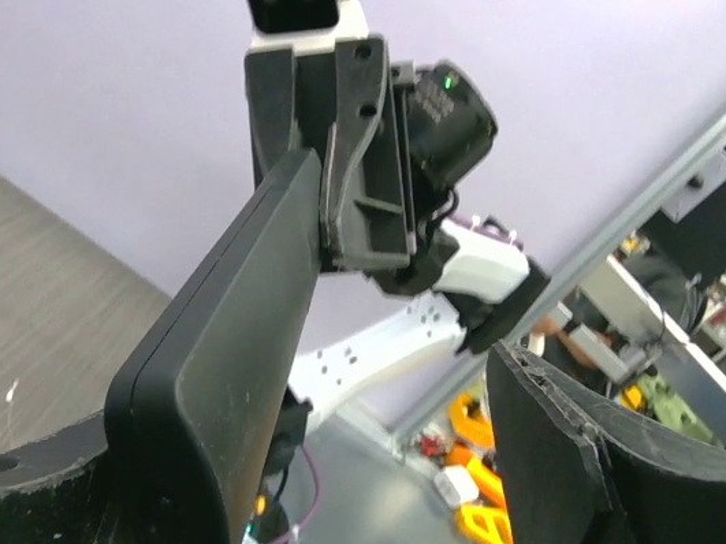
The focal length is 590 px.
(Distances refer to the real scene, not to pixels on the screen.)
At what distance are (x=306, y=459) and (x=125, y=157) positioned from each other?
1.475ft

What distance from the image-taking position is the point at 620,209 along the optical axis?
0.76 m

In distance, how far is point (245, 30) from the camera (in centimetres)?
71.0

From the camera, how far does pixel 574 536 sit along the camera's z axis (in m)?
0.09

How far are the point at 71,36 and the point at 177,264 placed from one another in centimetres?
30.5

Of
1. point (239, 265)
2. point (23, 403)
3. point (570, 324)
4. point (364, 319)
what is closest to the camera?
point (239, 265)

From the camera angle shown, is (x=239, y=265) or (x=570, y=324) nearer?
(x=239, y=265)

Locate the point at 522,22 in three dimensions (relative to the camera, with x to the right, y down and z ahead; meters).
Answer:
(0.189, -0.293, 0.693)

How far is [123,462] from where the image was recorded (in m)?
0.08

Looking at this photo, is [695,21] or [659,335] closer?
[695,21]

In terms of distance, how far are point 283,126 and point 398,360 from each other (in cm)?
36.6

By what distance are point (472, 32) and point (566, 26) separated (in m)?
0.11

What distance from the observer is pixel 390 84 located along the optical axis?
0.843ft

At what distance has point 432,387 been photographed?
0.88 m

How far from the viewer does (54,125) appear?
2.498 feet

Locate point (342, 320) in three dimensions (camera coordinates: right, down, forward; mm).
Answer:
(-29, 70, 851)

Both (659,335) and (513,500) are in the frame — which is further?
(659,335)

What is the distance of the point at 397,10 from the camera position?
0.70m

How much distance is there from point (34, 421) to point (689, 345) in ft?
2.72

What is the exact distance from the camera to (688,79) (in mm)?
704

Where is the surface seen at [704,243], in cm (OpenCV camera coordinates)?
(50.7, -4.2, 85.5)

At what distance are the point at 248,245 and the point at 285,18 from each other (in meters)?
0.20

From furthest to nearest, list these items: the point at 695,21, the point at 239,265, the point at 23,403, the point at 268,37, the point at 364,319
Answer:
the point at 364,319, the point at 695,21, the point at 23,403, the point at 268,37, the point at 239,265
